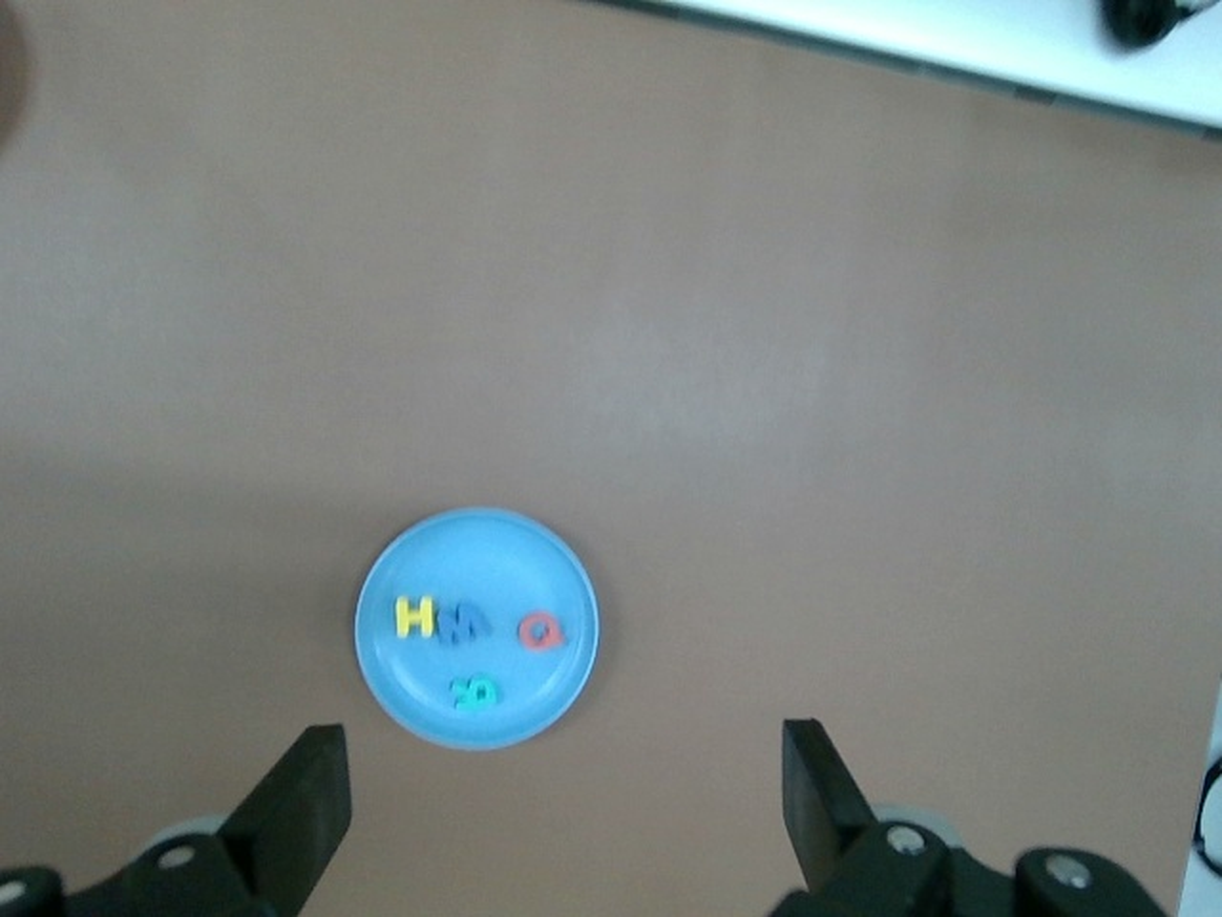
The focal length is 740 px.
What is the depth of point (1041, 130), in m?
0.647
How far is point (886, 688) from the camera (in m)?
0.655
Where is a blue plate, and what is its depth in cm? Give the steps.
Location: (478, 610)
Endpoints: (356, 628), (598, 628)
Size in the image = 598 - 356 = 242 px
Real size ≈ 19.9 cm
Distance from the camera = focal length * real size / size in the image = 740 * 19.9 / 242 = 60.9 cm
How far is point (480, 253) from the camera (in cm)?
61.7
